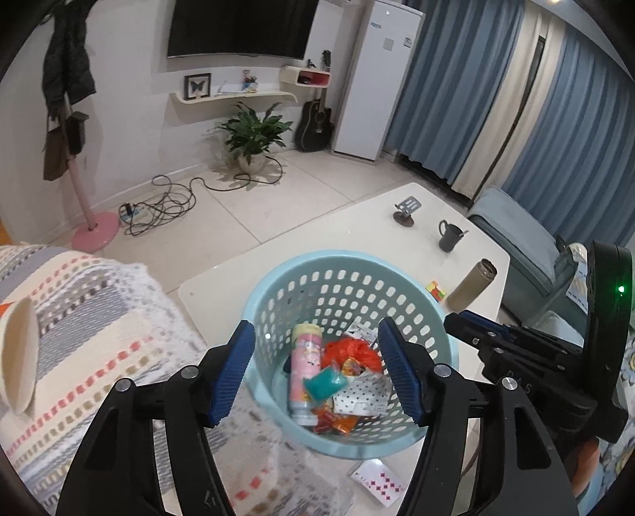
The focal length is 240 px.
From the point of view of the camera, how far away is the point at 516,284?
3.643 ft

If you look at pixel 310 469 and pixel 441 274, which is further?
pixel 441 274

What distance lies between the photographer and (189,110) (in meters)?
1.241

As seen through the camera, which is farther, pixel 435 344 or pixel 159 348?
pixel 435 344

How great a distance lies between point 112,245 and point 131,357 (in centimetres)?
134.8

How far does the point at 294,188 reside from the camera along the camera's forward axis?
5.573ft

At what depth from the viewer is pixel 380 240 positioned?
825 mm

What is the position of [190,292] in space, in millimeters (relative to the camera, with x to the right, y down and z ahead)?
(-308, 70, 533)

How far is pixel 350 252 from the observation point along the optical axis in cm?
35.9

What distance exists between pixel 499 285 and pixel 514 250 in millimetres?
440

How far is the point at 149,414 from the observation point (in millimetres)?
57

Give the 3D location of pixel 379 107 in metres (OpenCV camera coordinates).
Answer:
(0.584, -1.482, 1.937)

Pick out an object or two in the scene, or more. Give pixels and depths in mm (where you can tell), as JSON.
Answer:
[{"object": "playing card", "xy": [379, 480]}, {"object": "yellow cap", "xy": [307, 328], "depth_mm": 399}, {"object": "patterned blanket", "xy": [79, 341]}, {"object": "white dotted wrapper", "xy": [363, 395], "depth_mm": 327}, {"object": "orange plastic bag", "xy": [351, 351], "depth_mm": 365}, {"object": "teal wrapper", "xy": [326, 381], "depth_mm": 302}]

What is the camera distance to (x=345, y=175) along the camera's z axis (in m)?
2.030

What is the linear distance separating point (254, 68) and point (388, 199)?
1432 millimetres

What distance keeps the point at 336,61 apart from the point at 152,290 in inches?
101.26

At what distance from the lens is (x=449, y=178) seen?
2211 millimetres

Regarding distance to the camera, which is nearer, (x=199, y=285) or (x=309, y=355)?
(x=309, y=355)
